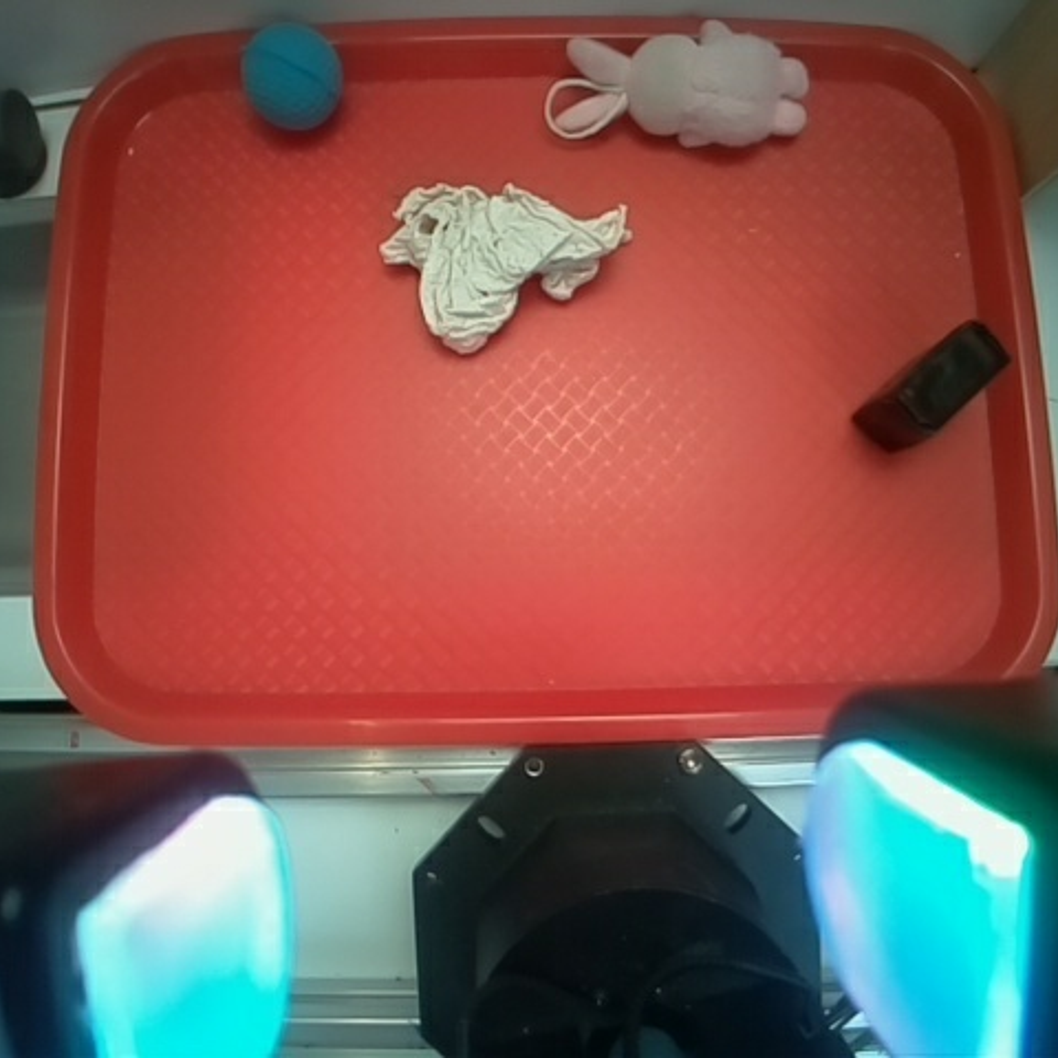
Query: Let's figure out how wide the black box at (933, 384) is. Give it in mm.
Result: 24
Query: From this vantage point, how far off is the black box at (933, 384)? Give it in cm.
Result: 25.6
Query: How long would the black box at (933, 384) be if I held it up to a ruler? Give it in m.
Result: 0.057
